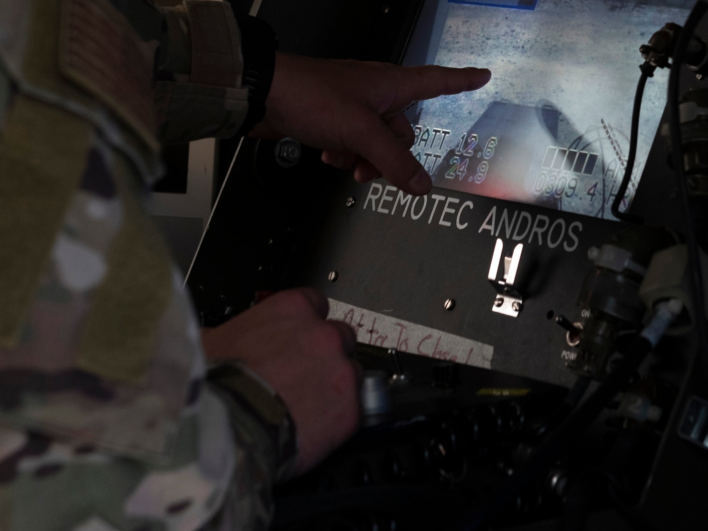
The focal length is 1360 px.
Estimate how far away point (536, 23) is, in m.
1.027
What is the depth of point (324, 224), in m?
1.093
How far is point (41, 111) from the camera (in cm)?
59.6
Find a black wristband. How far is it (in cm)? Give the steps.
Pixel: (256, 67)
Endpoints: (248, 132), (258, 19)
Size in the image = √((258 - 248)² + (132 - 19)²) = 113 px
Real size ≈ 7.6 cm
Distance from the camera = focal length · real size / size in the image = 1360 · 7.6 / 113 = 91.5 cm
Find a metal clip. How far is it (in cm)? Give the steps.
Pixel: (506, 280)
Endpoints: (500, 239), (507, 314)
Size in the image = √((507 - 500)² + (314 - 239)²) = 75 px
Real size ≈ 5.4 cm
Distance from the camera = focal length · real size / size in the image = 1360 · 5.4 / 75 = 97.9 cm
